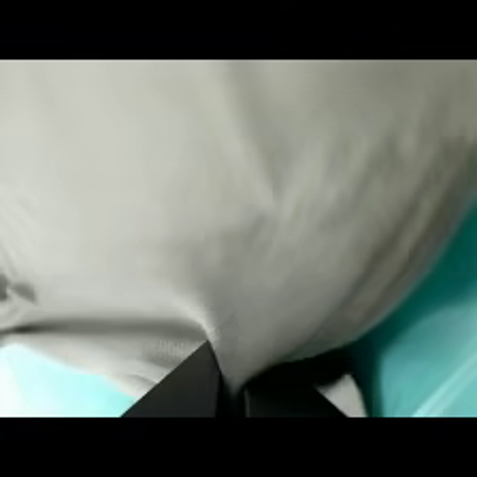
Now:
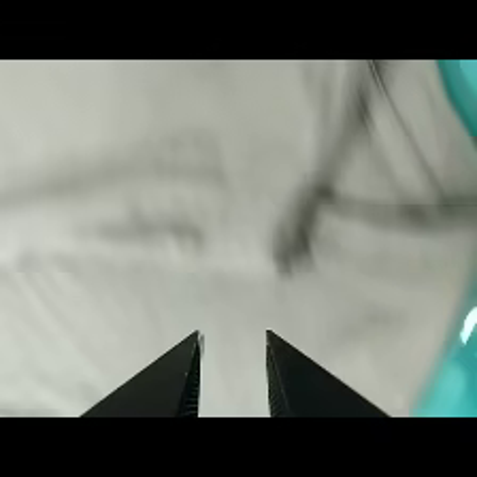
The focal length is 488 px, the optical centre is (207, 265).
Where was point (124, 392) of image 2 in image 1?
on the gripper
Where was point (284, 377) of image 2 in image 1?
on the gripper
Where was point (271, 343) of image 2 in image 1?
on the gripper
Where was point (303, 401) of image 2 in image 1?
on the gripper
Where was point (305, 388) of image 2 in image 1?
on the gripper
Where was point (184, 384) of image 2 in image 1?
on the gripper
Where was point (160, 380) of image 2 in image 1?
on the gripper
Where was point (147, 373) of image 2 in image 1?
on the gripper
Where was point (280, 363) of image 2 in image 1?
on the gripper
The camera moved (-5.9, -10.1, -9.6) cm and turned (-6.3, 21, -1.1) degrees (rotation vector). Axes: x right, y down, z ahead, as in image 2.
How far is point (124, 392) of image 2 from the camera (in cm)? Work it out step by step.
Same point in image 1: it moves with the camera, so can't triangulate
Estimated depth ≈ 14.1 cm
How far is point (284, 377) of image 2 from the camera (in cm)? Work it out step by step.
Same point in image 1: it moves with the camera, so can't triangulate
Estimated depth ≈ 15.5 cm
